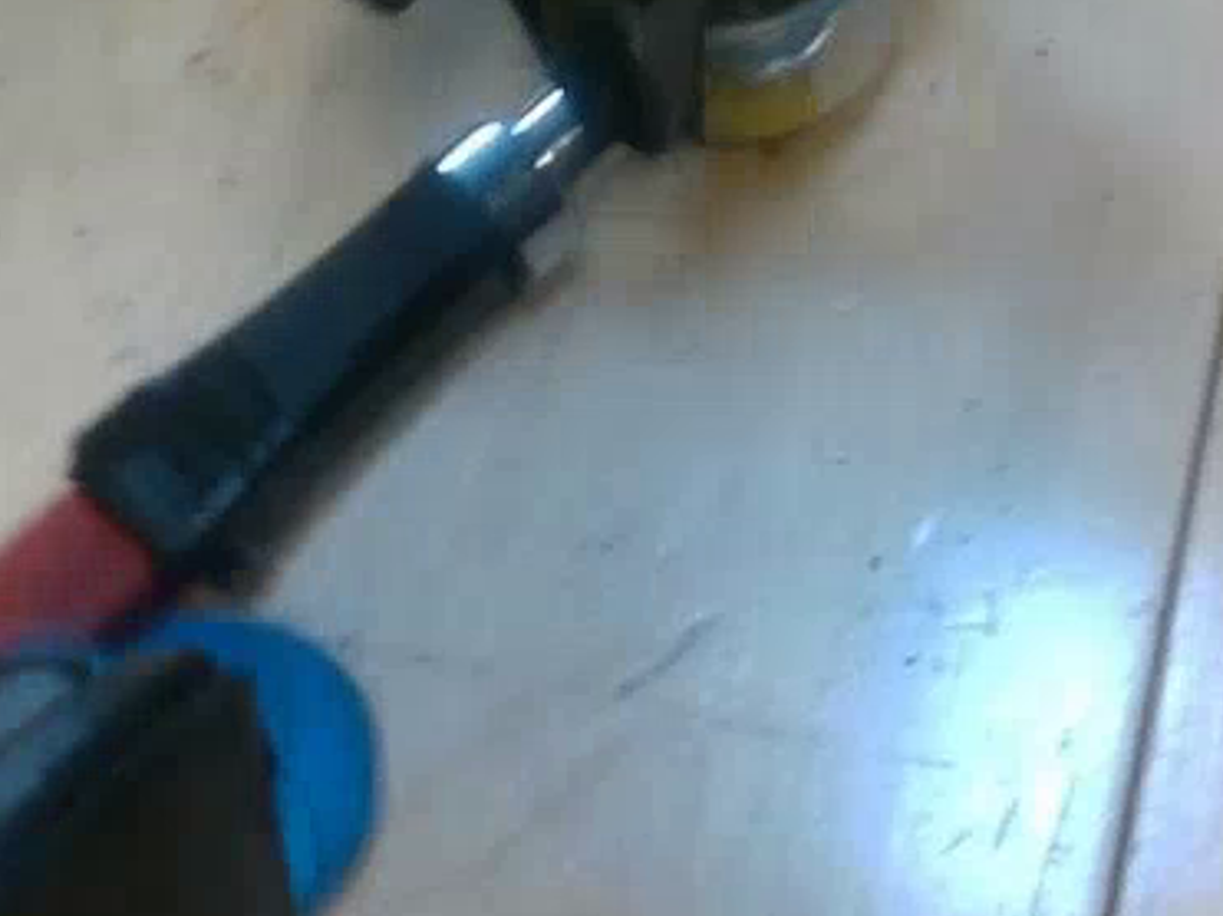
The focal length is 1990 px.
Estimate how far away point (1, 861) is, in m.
0.09
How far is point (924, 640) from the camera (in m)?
0.32
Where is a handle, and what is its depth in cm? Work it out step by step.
Location: (192, 449)
Opposite edges: (137, 533), (568, 102)
Apparent size = sqrt((568 - 137)**2 + (533 - 102)**2) = 610 px
Physical size ~ 9.1 cm
Depth = focal length * physical size / apparent size = 1990 * 9.1 / 610 = 29.7 cm
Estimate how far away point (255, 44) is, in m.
0.35
